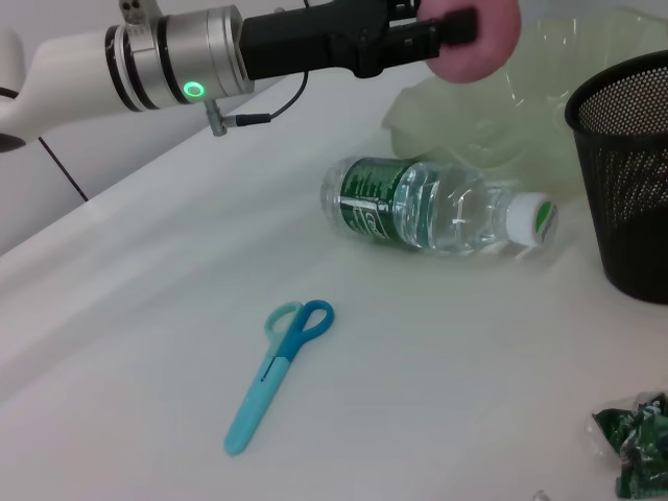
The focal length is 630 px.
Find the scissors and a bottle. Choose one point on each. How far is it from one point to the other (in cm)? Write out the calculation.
Scissors: pixel (277, 371), depth ~ 40.2 cm
Bottle: pixel (438, 204), depth ~ 40.6 cm
Difference in the image plane ~ 14.9 cm
Depth difference = 40.6 - 40.2 = 0.4 cm
Distance = sqrt(difference in the image plane**2 + depth difference**2) = sqrt(14.9**2 + 0.4**2) = 14.9 cm
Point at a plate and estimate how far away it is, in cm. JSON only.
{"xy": [522, 120], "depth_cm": 53.8}
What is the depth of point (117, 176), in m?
0.874
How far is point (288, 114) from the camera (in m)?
0.796
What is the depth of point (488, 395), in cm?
33.0
